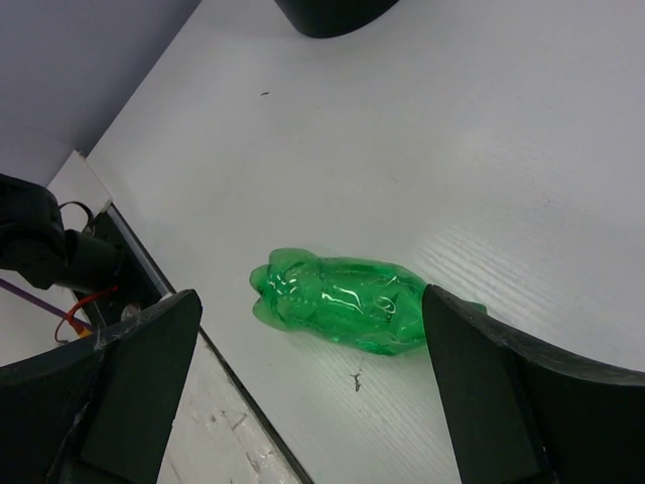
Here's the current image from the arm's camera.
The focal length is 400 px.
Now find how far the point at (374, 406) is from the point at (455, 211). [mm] 151
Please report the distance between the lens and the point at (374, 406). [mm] 274
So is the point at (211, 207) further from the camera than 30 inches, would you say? No.
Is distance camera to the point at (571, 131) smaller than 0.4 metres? Yes.
